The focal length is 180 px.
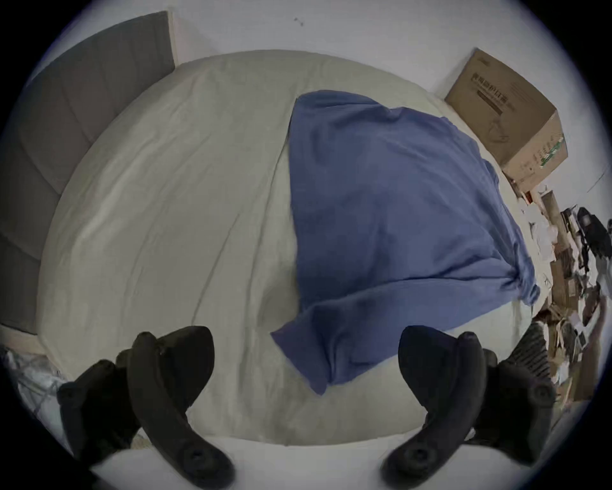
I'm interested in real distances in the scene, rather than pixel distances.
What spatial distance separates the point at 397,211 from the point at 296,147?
0.144m

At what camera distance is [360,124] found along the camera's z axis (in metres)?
0.249

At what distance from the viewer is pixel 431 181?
8.65 inches

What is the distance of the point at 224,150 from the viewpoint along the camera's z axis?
0.616ft

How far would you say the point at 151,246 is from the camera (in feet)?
0.459

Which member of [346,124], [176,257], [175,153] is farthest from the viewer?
[346,124]

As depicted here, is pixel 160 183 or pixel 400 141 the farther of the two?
pixel 400 141

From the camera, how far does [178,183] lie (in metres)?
0.164

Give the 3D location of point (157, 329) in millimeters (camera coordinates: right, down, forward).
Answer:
(-133, 75, 114)

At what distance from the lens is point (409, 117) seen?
0.285 meters

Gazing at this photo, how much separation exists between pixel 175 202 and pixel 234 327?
5.51 inches

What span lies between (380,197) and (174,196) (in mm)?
233

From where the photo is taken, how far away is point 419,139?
27.4 cm

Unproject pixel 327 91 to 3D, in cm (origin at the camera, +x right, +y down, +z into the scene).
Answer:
(4.2, -31.0, 27.6)

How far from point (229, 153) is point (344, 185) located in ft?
0.463

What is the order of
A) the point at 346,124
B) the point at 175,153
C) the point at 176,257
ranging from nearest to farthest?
the point at 176,257 < the point at 175,153 < the point at 346,124

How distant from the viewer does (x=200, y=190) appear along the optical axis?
16.4 centimetres

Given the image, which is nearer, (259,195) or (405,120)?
(259,195)

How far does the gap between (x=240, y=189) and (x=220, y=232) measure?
0.160 feet

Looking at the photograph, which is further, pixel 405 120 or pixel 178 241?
pixel 405 120

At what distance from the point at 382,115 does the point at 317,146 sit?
0.178 meters

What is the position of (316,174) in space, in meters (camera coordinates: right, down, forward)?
(0.012, -0.080, 0.192)

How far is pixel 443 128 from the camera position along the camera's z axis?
291 millimetres
